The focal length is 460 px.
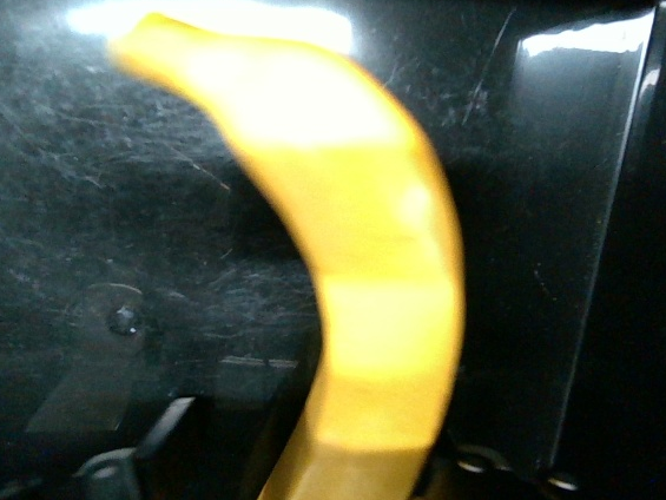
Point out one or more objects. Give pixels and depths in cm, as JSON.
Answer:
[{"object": "banana", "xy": [360, 272], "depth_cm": 10.0}]

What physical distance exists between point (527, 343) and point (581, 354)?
0.060ft

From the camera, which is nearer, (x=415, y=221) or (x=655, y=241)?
(x=415, y=221)

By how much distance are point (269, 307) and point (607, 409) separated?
0.361 ft

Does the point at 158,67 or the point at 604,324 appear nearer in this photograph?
the point at 158,67

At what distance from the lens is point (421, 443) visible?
110 mm

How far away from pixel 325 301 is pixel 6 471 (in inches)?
5.32

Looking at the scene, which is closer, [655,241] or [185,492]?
[655,241]

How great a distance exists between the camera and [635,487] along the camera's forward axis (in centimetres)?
13.2

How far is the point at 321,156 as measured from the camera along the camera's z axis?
0.093 meters

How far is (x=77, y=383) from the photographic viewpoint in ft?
0.483

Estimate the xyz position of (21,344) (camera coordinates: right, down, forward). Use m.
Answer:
(-0.097, 0.030, 0.142)

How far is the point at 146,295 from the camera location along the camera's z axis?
14.0 centimetres

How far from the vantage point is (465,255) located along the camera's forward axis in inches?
5.57

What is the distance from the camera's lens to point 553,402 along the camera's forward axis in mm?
159

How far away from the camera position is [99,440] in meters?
0.154

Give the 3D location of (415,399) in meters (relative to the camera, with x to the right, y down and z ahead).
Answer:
(0.019, 0.035, 0.107)

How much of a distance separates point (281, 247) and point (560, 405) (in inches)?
4.39
